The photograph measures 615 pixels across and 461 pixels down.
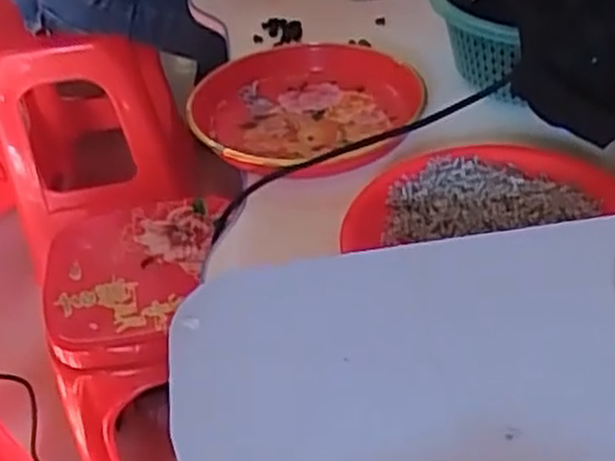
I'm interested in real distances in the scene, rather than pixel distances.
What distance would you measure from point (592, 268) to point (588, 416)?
10.8 cm

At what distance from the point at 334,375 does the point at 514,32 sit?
40.0 cm

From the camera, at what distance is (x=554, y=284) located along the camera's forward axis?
1.554 feet

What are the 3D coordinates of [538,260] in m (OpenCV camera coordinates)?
(0.147, 0.020, 0.489)

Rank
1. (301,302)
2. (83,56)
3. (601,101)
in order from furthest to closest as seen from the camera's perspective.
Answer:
(83,56), (601,101), (301,302)

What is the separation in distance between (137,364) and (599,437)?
0.649 m

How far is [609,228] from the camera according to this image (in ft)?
1.655

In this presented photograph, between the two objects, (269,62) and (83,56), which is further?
(83,56)

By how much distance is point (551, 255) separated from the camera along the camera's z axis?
0.491 m

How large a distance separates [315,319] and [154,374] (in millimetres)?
521

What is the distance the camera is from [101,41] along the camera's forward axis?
5.265 ft

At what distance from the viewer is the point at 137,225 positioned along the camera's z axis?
1085 mm

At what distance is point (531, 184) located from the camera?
24.69 inches

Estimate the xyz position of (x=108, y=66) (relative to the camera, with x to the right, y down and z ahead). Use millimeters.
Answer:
(-380, -308, 1630)

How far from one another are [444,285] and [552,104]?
0.246m

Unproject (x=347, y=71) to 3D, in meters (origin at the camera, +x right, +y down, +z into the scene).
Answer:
(0.045, -0.165, 0.869)

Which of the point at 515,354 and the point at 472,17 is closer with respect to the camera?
the point at 515,354

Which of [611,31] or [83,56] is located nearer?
[611,31]

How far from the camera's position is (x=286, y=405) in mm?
430

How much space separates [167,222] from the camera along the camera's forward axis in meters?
1.095

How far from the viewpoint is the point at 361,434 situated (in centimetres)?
40.4

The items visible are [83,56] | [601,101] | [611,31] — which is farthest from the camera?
[83,56]

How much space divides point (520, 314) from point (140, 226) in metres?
0.721
